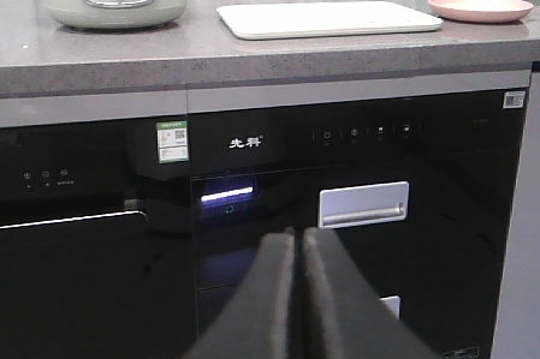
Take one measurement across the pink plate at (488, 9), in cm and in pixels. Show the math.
True size ≈ 17.7 cm
Edges: (433, 9), (532, 9)
Size in pixels = 532 - 433 = 99 px
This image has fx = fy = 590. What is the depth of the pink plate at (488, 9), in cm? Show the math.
Depth = focal length × true size / size in pixels = 590 × 17.7 / 99 = 105.5 cm
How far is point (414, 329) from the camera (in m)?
1.158
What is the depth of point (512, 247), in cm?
115.0
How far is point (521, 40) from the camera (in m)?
0.987
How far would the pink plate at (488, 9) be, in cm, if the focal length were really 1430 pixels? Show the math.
Depth = focal length × true size / size in pixels = 1430 × 17.7 / 99 = 255.7 cm
